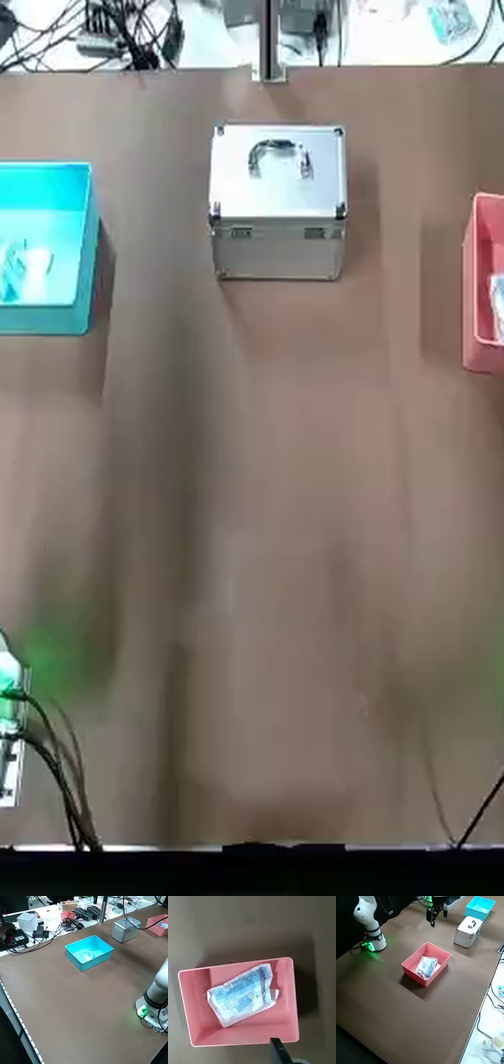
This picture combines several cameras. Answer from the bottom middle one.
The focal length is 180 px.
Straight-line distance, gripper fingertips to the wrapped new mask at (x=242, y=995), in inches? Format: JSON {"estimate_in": 16.9}
